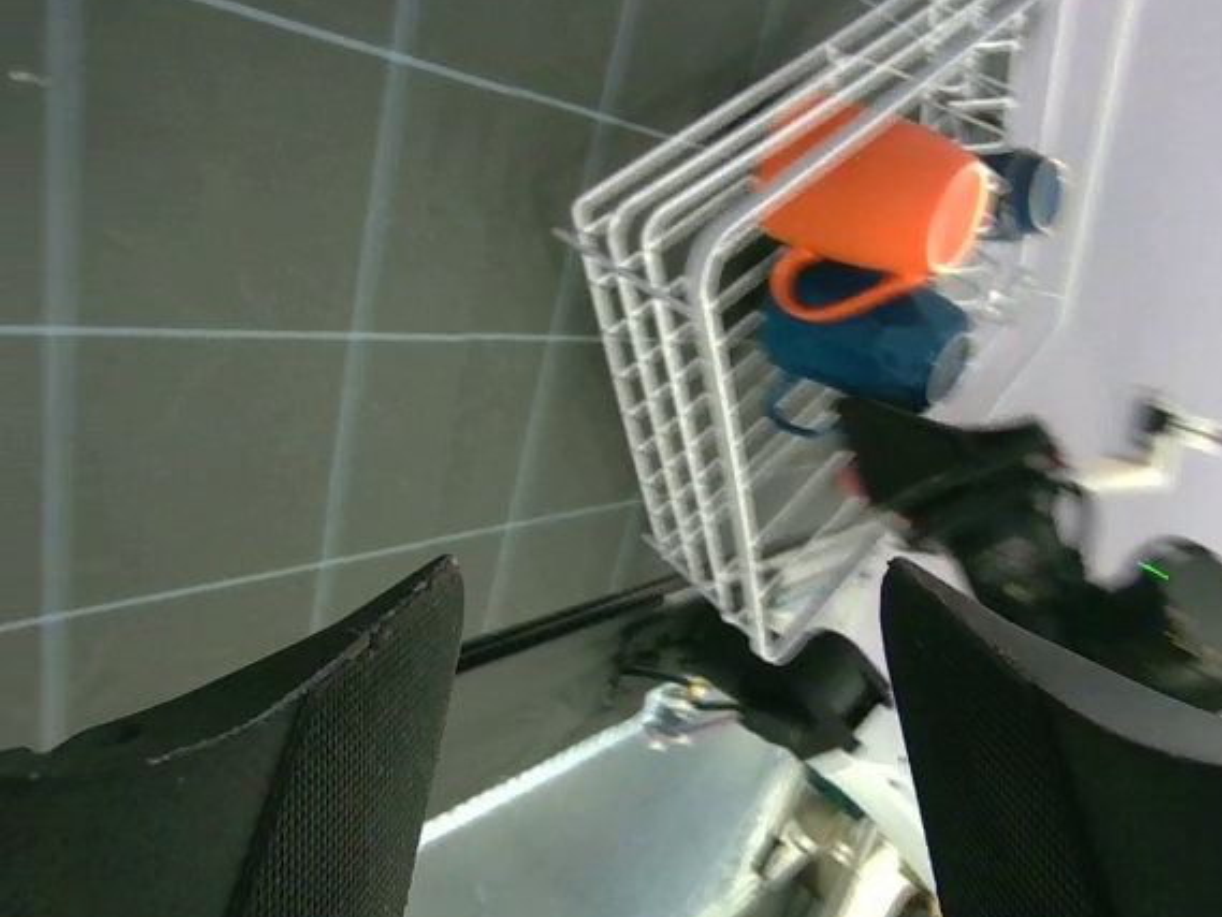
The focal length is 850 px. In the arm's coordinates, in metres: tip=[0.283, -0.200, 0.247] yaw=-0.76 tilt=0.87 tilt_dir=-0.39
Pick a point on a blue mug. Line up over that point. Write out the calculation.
Blue mug: at (898, 351)
Spot straight below the gripper: (149, 263)
Error right in the picture ≈ 0.315 m
Error up in the picture ≈ -0.106 m
Picture right, in the arm's axes = (cos(yaw), sin(yaw)) = (cos(-0.76), sin(-0.76)) = (0.725, -0.689)
Picture up, in the arm's axes = (-sin(yaw), cos(yaw)) = (0.689, 0.725)
Move = error right · picture right + error up · picture up = 0.315 · (0.725, -0.689) + (-0.106) · (0.689, 0.725) = (0.155, -0.294) m
Goal = tip + move = (0.283, -0.200) + (0.155, -0.294) = (0.438, -0.494) m
Length of the move = √(0.155² + (-0.294)²) = 0.332 m
Lined up before moving (within 0.02 m)? 0.332 ≥ 0.02, so no
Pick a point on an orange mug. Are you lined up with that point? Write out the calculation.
Orange mug: at (898, 209)
Spot straight below the gripper: (149, 263)
Error right in the picture ≈ 0.294 m
Error up in the picture ≈ -0.024 m (as if seen from straight overhead; perspective puts the point's pixel above the landing spot)
Picture right, in the arm's axes = (cos(yaw), sin(yaw)) = (cos(-0.76), sin(-0.76)) = (0.725, -0.689)
Picture up, in the arm's axes = (-sin(yaw), cos(yaw)) = (0.689, 0.725)
Move = error right · picture right + error up · picture up = 0.294 · (0.725, -0.689) + (-0.024) · (0.689, 0.725) = (0.197, -0.220) m
Goal = tip + move = (0.283, -0.200) + (0.197, -0.220) = (0.480, -0.420) m
Length of the move = √(0.197² + (-0.220)²) = 0.295 m
Lined up (within 0.02 m)? 0.295 ≥ 0.02, so no
